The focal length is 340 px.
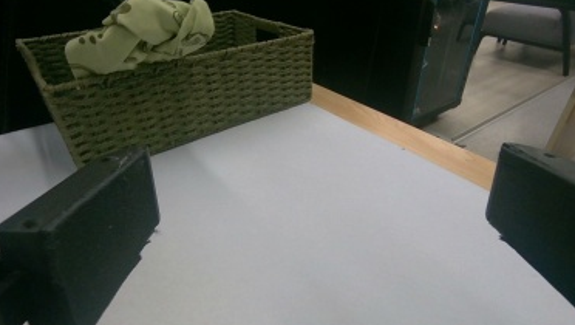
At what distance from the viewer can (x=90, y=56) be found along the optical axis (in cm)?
35.1

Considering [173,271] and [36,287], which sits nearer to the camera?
[36,287]

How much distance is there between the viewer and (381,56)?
146.0 cm

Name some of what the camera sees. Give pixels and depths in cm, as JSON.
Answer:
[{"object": "basket", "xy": [204, 85], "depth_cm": 46.3}, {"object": "bare white tabletop", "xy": [303, 240], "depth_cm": 33.3}, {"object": "wooden strip", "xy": [404, 136], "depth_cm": 53.7}, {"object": "cloth", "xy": [146, 28], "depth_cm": 34.0}]

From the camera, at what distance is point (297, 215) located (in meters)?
0.363

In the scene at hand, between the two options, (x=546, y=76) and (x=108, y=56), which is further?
(x=546, y=76)

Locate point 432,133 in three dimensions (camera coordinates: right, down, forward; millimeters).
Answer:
(824, -163, 1888)

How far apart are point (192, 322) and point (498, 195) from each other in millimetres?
246

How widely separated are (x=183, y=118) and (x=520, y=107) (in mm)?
2425

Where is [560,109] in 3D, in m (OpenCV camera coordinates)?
(1.796, -0.351, 2.141)

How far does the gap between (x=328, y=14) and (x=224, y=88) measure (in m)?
0.858

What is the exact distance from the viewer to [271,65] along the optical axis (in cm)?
51.9

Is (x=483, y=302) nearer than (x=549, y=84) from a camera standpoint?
Yes

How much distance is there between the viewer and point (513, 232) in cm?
8.4

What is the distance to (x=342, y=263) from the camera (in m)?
0.307

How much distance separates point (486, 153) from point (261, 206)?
5.575 feet

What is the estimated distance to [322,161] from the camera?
45.1 centimetres

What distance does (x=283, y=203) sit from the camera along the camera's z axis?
1.246 feet
